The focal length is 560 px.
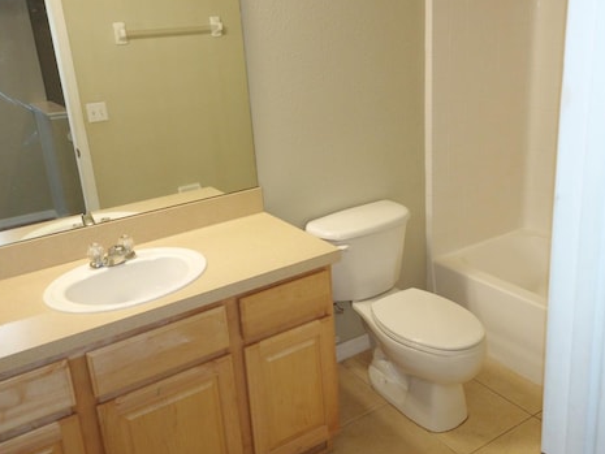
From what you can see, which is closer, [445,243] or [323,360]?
[323,360]

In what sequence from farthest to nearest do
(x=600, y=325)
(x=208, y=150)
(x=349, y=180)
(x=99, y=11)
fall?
(x=349, y=180), (x=208, y=150), (x=99, y=11), (x=600, y=325)

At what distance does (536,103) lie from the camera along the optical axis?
289cm

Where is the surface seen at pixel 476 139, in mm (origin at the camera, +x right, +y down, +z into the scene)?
(860, -432, 2746)

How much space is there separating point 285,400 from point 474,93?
5.58ft

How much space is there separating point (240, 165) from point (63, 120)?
0.65 meters

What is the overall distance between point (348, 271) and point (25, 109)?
1322mm

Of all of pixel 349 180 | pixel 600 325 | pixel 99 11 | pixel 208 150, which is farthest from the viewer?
pixel 349 180

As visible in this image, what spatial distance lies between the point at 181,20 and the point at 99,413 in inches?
49.6

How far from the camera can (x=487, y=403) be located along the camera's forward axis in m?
2.35

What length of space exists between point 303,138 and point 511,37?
128 cm

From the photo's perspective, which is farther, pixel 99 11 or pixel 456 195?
pixel 456 195

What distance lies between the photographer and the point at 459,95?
103 inches

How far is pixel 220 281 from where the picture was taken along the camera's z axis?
1594mm

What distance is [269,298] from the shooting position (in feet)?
5.57

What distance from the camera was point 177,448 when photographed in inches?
64.5

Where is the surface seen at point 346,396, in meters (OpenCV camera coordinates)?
(0.19, 0.72, 2.44)

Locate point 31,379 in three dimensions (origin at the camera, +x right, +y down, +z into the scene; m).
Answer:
(-0.65, 0.36, 1.34)

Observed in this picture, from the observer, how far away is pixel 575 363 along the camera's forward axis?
2.15 ft

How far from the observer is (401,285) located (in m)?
2.75

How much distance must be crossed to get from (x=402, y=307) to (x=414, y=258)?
1.85 ft

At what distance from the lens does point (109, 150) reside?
1.84 meters
